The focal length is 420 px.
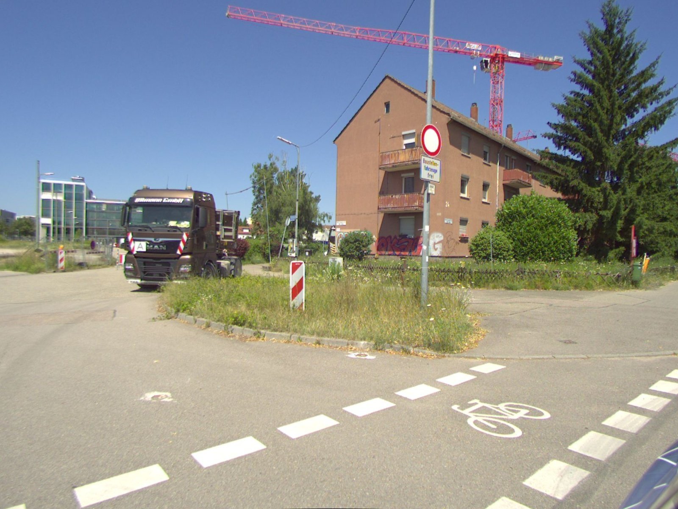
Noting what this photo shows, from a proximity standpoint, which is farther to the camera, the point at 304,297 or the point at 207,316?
the point at 304,297

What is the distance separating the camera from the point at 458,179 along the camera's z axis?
30.4m

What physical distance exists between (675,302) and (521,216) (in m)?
15.8

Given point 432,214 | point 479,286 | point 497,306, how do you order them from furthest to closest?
point 432,214, point 479,286, point 497,306

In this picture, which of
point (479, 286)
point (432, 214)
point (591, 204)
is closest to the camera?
point (479, 286)

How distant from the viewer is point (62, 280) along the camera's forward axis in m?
17.5

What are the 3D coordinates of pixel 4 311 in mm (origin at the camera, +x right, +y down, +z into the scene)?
(-7790, 1278, 9704)

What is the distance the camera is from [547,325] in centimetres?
782

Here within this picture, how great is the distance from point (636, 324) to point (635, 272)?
9.41 metres

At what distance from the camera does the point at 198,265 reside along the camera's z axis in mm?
14848

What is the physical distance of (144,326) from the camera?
801 cm

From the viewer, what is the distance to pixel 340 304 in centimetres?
759

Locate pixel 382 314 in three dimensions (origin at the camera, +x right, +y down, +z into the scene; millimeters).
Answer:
(725, 976, 7161)

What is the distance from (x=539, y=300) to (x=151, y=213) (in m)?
13.4

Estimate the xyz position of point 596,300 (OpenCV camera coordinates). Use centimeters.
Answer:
(694, 119, 1147)

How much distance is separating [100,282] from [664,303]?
19043 millimetres

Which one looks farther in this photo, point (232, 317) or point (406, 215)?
point (406, 215)

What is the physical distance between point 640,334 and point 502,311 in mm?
2529

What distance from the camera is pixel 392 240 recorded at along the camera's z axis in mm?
28444

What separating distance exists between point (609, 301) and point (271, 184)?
152 ft

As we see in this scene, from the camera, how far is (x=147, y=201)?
1349 cm

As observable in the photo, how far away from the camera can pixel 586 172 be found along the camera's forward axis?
29038 millimetres
